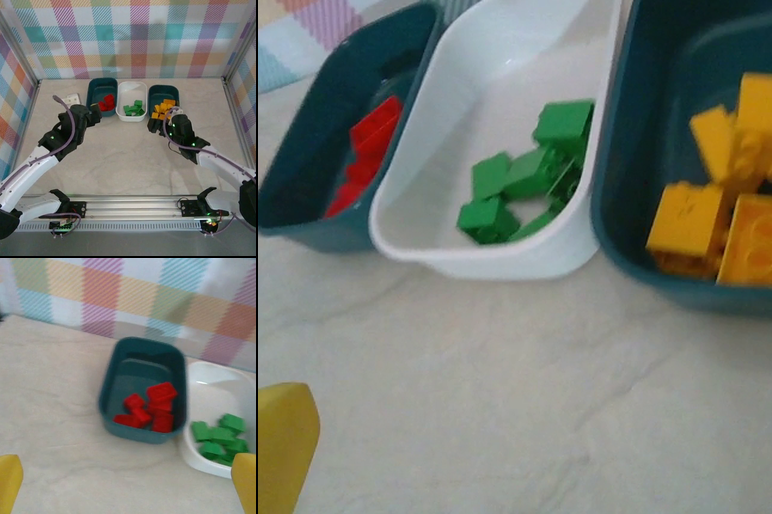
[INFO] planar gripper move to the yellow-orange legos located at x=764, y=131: 4.0 inches right and 0.7 inches up
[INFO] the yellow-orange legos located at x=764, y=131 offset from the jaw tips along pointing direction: 5.8 inches
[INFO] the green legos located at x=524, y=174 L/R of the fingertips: left
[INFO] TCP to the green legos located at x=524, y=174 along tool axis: 9.5 inches
